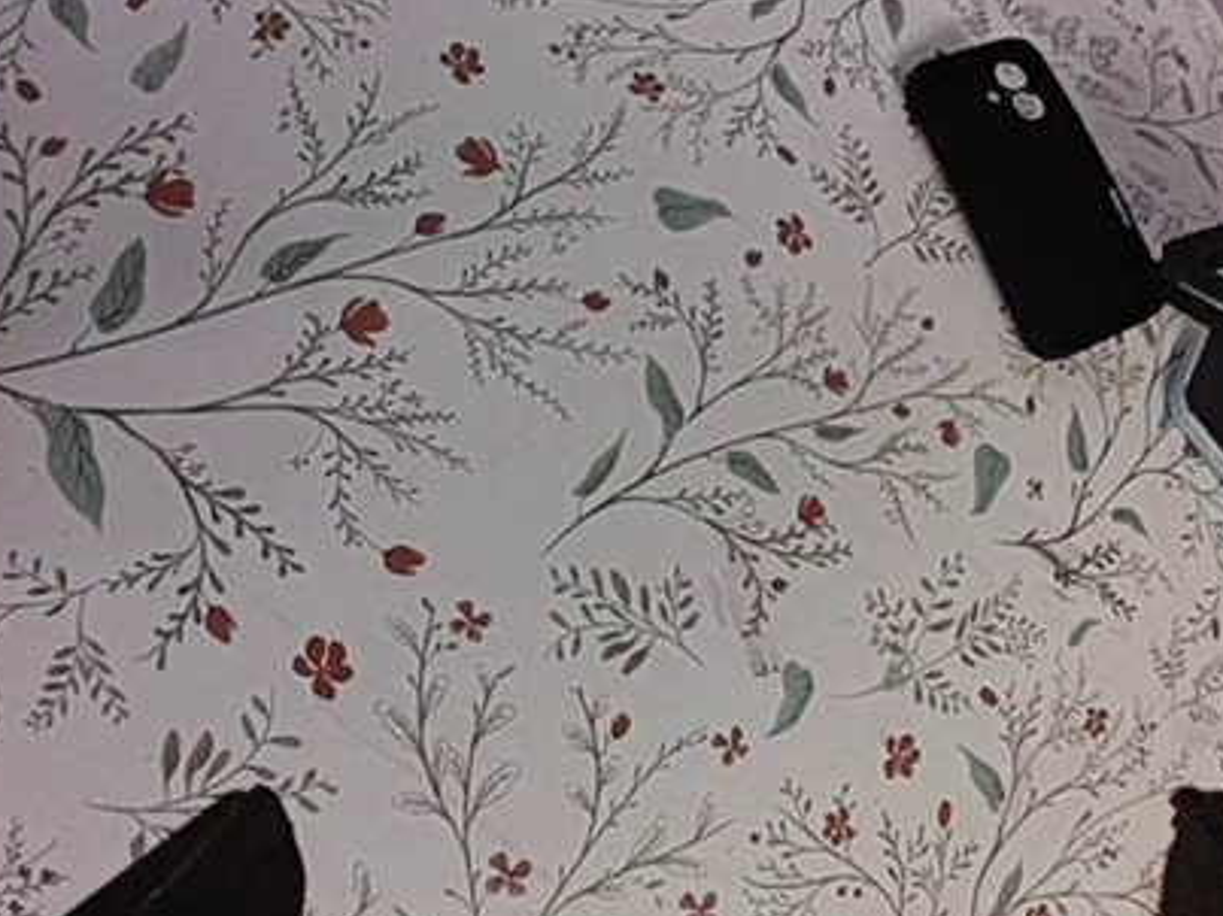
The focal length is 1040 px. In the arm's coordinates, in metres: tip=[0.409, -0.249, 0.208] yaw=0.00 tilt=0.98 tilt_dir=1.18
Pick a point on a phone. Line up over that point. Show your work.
Phone: pixel (1057, 241)
Going straight down, the gripper lands at: (368, 800)
Offset right in the picture ≈ 0.282 m
Offset up in the picture ≈ 0.245 m
Picture right, in the arm's axes = (cos(yaw), sin(yaw)) = (cos(0.00), sin(0.00)) = (1.000, 0.000)
Picture up, in the arm's axes = (-sin(yaw), cos(yaw)) = (0.000, 1.000)
Move = offset right × picture right + offset up × picture up = 0.282 × (1.000, 0.000) + 0.245 × (0.000, 1.000) = (0.282, 0.245) m
Goal = tip + move = (0.409, -0.249) + (0.282, 0.245) = (0.691, -0.004) m
Length of the move = √(0.282² + 0.245²) = 0.374 m
Lined up to begin with (within 0.02 m)? 0.374 ≥ 0.02, so no
